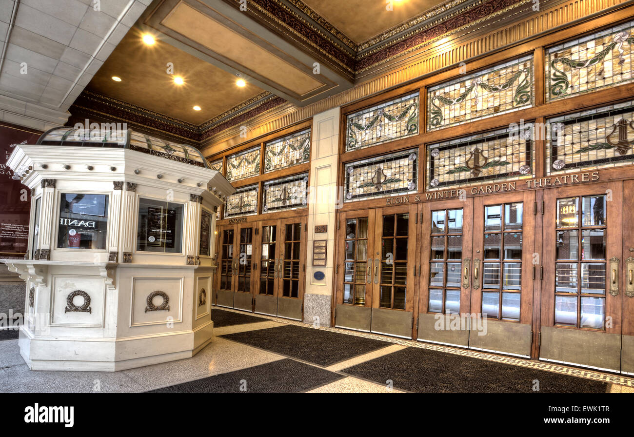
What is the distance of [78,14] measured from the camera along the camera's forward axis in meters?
4.86

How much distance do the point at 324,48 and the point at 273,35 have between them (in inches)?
41.6

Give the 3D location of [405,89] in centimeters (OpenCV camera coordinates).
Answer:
(149, -216, 624)

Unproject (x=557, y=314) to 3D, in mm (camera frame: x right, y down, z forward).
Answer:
(2860, 1145, 4410)

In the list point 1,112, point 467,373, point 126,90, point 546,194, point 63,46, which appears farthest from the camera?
point 126,90

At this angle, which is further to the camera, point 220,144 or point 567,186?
point 220,144

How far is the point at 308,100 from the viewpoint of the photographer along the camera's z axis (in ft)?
25.1

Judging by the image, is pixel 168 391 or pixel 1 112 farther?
pixel 1 112

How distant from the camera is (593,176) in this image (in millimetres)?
4273

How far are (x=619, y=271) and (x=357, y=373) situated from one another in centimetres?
305

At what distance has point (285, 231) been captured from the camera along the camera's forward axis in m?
8.02

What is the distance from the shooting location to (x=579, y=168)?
14.6 ft

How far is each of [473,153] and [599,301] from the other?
2409 millimetres

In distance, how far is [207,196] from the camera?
14.9ft

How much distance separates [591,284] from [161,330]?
4.77 meters

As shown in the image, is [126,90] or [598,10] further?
[126,90]

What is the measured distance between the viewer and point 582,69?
14.9 ft

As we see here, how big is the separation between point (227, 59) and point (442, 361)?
5.79m

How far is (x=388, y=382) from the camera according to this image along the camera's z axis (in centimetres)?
344

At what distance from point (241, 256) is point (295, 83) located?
14.0ft

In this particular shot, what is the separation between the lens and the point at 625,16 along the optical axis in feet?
13.8

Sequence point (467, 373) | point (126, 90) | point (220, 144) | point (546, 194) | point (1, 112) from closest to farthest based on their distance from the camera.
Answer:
1. point (467, 373)
2. point (546, 194)
3. point (1, 112)
4. point (126, 90)
5. point (220, 144)

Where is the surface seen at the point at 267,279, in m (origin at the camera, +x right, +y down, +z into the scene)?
(-1.09, 1.36, 8.22)
